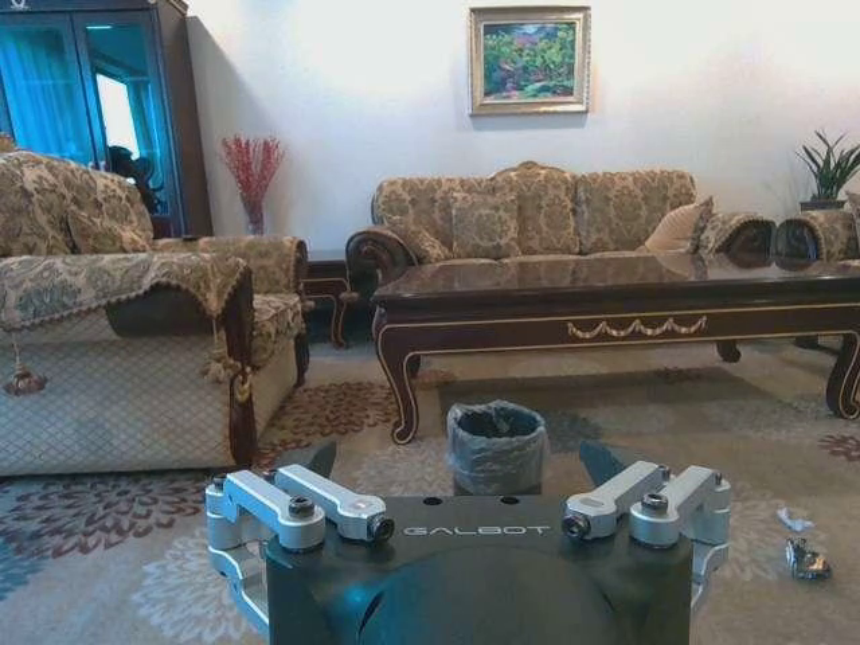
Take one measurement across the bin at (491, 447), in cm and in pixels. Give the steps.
True size ≈ 22.7 cm
Endpoints: (448, 447), (547, 447)
Size in pixels = 547 − 448 = 99 px
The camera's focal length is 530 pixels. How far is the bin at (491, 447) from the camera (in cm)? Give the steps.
Depth = focal length × true size / size in pixels = 530 × 22.7 / 99 = 121.5 cm
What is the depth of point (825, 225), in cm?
250.4
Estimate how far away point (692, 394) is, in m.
2.113
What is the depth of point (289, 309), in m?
1.970
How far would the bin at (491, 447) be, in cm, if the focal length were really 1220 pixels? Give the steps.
Depth = focal length × true size / size in pixels = 1220 × 22.7 / 99 = 279.7 cm
